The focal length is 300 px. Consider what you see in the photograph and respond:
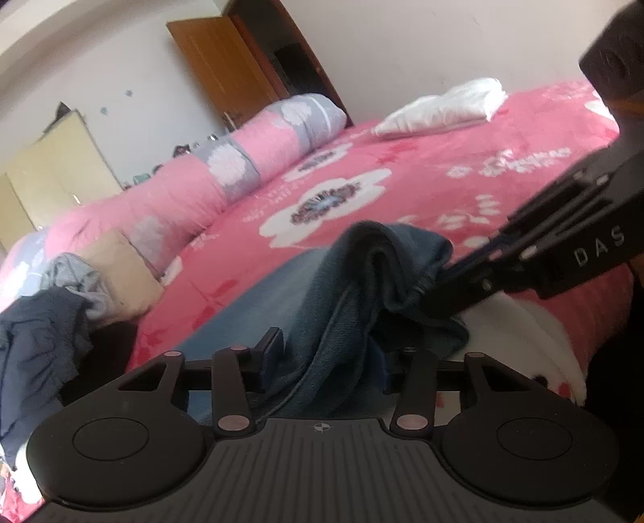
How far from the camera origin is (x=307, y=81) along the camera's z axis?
2.556 metres

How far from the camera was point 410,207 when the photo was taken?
346 mm

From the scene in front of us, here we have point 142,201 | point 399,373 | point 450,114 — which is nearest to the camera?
point 399,373

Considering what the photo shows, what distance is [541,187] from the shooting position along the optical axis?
0.752 ft

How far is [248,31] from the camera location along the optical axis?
7.645 feet

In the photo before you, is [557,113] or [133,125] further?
[133,125]

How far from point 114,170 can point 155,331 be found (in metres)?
2.497

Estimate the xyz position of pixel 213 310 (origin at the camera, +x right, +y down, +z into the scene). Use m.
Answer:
(-0.162, 0.066, 0.423)

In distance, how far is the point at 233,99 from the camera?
7.769ft

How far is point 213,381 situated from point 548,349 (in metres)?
0.162

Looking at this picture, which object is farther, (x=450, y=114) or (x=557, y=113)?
(x=450, y=114)

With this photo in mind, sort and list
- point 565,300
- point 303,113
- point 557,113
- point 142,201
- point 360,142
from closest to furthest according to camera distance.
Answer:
point 565,300 → point 557,113 → point 142,201 → point 360,142 → point 303,113

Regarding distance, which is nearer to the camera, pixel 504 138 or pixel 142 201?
pixel 504 138

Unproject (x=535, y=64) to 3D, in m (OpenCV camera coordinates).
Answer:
(1.008, -0.958, 0.891)

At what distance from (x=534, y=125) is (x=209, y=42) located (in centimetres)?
292.4

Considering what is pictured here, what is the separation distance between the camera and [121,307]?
0.554 m

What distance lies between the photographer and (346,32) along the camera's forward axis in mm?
1520

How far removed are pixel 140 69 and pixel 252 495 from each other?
331.2 centimetres

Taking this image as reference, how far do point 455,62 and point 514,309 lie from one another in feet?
5.420

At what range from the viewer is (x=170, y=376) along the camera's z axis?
0.245 ft

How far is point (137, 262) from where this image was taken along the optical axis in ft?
2.111

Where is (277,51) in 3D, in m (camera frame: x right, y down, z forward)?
(-0.457, -2.196, 2.448)

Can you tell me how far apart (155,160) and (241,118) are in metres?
0.901
